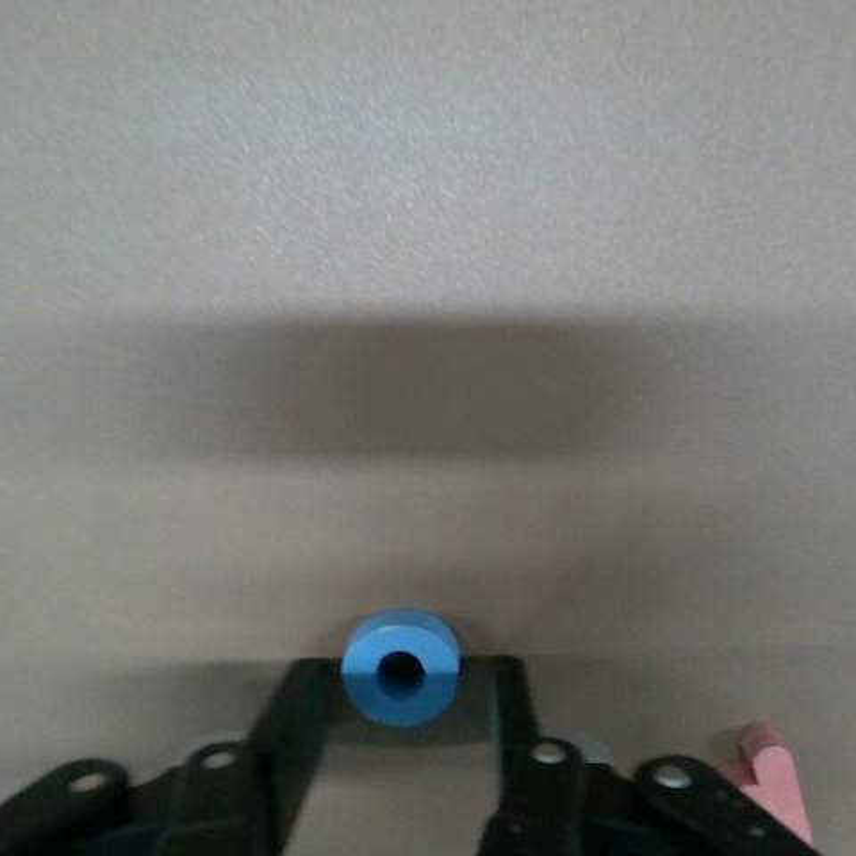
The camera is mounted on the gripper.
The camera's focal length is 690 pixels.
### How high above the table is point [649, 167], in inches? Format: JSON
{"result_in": 0.0}

